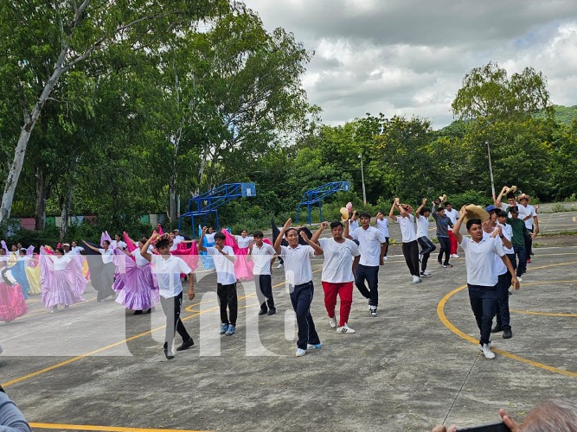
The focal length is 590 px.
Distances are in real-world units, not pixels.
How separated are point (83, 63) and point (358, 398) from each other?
2697 centimetres

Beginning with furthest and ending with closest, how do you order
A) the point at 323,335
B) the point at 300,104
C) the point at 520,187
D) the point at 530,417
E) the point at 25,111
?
the point at 520,187
the point at 300,104
the point at 25,111
the point at 323,335
the point at 530,417

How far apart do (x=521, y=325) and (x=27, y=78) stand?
945 inches

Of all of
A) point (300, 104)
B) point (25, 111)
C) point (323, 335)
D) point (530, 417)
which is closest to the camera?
point (530, 417)

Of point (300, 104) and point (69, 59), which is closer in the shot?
point (69, 59)

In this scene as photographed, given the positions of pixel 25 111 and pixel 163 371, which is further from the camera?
pixel 25 111

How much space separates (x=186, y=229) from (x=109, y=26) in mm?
20108

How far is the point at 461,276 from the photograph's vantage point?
15335 millimetres

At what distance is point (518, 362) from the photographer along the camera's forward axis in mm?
7339

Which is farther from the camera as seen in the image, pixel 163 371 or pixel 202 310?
pixel 202 310

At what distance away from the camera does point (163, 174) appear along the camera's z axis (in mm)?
40943

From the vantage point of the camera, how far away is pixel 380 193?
67384 millimetres

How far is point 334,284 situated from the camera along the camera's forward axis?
31.4 ft

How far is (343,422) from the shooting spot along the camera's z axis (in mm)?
5765

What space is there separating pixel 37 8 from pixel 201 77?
16.8 meters

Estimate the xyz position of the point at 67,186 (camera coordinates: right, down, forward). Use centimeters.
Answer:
(-1150, -156, 3069)

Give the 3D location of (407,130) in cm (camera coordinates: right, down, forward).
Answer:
(1068, -768, 5329)

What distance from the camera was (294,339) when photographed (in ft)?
31.7

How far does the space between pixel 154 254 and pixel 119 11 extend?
20042 mm

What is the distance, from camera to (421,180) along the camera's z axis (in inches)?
2061

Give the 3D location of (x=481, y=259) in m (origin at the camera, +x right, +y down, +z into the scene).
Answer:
(2.62, 0.59, 8.05)

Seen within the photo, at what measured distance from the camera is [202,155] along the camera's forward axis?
45.8m

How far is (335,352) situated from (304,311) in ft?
2.39
